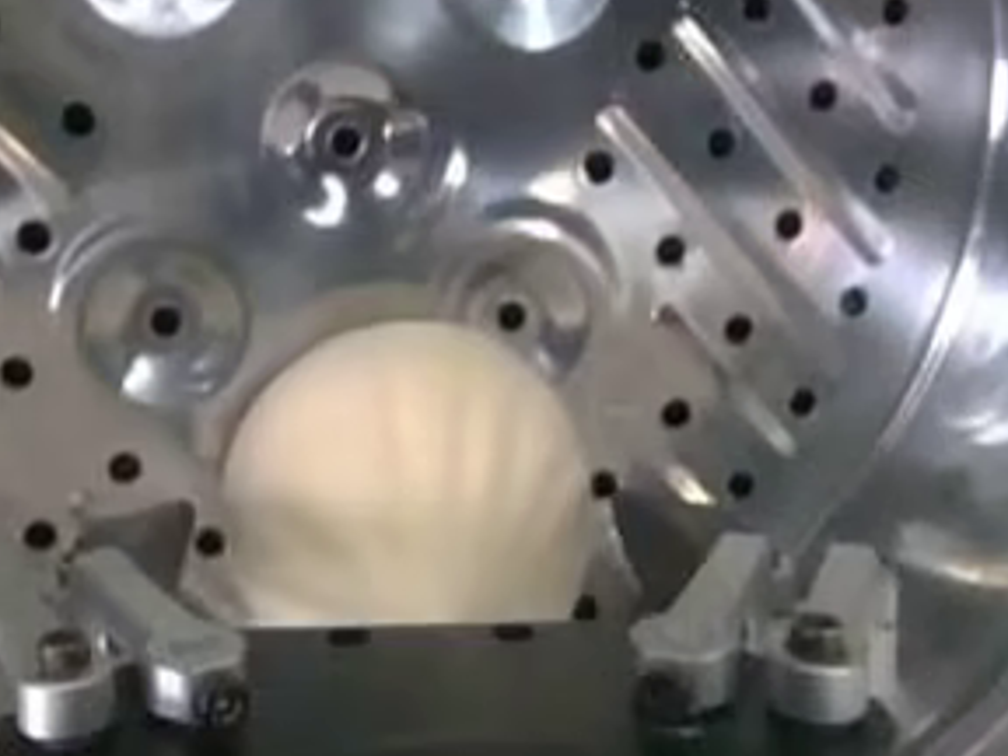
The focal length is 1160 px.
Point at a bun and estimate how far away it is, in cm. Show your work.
Location: (404, 470)
Opposite edges: (225, 476), (592, 469)
Span in pixels = √((592 − 225)² + (476 − 469)²) = 367 px
True span ≈ 7.8 cm
Distance from the camera = focal length × true span ÷ span in pixels = 1160 × 7.8 ÷ 367 = 24.7 cm
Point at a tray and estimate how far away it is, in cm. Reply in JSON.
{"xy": [827, 141], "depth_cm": 24.7}
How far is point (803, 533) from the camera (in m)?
0.26
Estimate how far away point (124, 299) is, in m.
0.23
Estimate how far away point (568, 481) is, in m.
0.24
